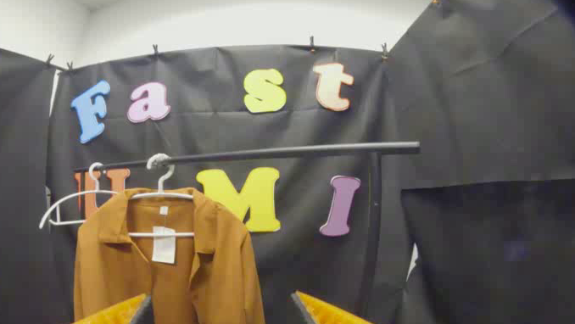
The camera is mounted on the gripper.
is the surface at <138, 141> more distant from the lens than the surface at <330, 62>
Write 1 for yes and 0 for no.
0
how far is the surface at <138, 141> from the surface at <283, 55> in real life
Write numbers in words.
eighty-five centimetres
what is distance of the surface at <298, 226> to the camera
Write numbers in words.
one hundred nine centimetres
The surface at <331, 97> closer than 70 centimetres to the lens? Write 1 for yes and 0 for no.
0
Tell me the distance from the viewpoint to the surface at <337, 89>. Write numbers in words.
one hundred twenty-six centimetres
